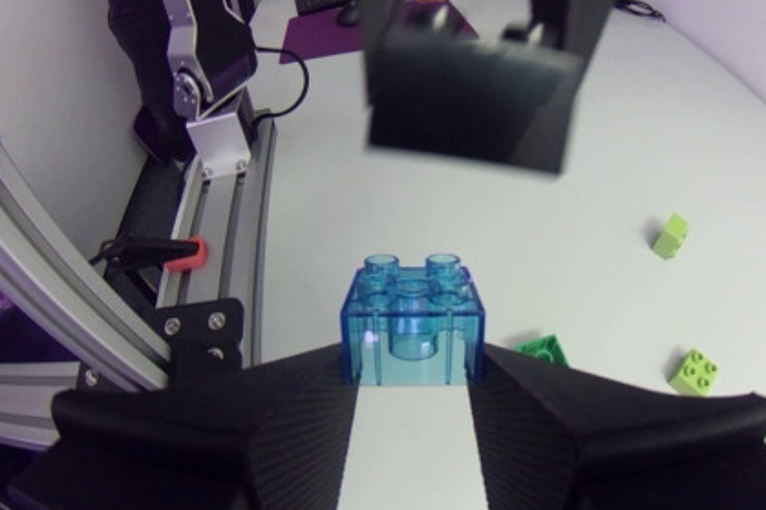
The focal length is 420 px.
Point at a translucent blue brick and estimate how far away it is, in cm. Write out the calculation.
Position in the image: (412, 309)
Endpoints: (340, 319), (483, 319)
Size in the image = 483 - 340 = 143 px
Physical size ≈ 3.2 cm
Depth = focal length * physical size / size in the image = 420 * 3.2 / 143 = 9.4 cm
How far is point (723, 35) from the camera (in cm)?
63.6
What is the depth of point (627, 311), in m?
0.321
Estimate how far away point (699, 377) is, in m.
0.257
